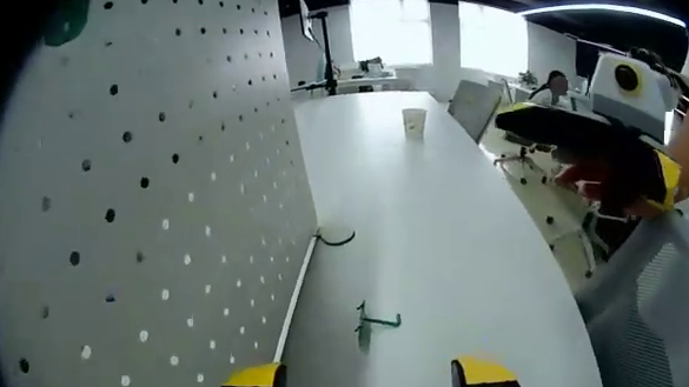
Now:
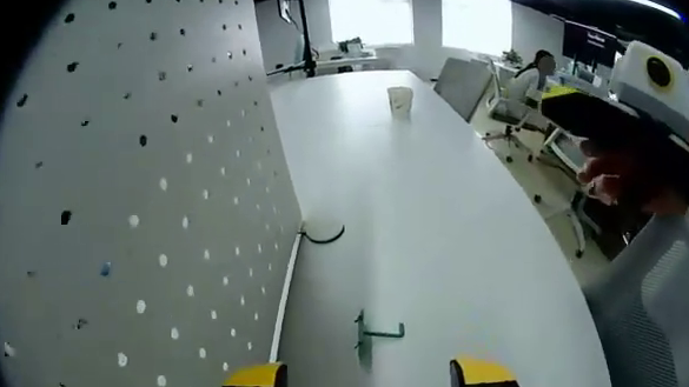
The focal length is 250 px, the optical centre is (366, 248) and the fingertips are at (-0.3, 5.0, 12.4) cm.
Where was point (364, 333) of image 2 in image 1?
[364, 319]
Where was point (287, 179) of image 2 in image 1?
[307, 187]
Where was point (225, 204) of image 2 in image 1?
[244, 214]
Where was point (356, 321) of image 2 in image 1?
[358, 309]
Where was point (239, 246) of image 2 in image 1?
[254, 253]
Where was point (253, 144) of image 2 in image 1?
[280, 155]
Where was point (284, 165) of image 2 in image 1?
[304, 175]
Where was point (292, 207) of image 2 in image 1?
[309, 213]
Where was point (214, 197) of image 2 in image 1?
[234, 210]
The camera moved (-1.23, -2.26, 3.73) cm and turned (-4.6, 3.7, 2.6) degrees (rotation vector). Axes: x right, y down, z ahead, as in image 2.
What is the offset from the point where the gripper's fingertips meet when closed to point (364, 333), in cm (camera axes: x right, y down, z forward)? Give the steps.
Match in image 1: (364, 319)
Lens distortion: small
Corrected for the turn = (364, 319) rotated by (4.6, -3.7, -2.6) degrees = (351, 298)
Disparity in y = 298 − 333 = -35 px
Pixels from centre = 298 − 248 = 50 px
Depth = (focal length × move down − pixels from centre × move ahead) / disparity = (250 × (-2.26) − 50 × 3.73) / (-35) = (-565 − 186.5) / (-35) = -751.5 / (-35) = 21.5 cm
Right of the camera ≈ -0.3 cm
Down from the camera ≈ 7.6 cm
From the fingertips = (right, down, depth) − fingertips = (-0.3, 7.6, 21.5) − (-0.3, 5.0, 12.4) = (0.0, 2.6, 9.1) cm
Is that point where the fingertips would close? no
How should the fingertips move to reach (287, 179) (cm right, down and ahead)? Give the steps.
Match in image 1: (307, 187)
Lens distortion: too large to triangulate
Depth by eye ≈ 27.0 cm
Right of the camera ≈ -9.1 cm
Down from the camera ≈ -8.0 cm
From the fingertips = (right, down, depth) − fingertips = (-9.1, -8.0, 27.0) − (-0.3, 5.0, 12.4) = (-8.8, -13.0, 14.6) cm
Is that point where the fingertips would close? no
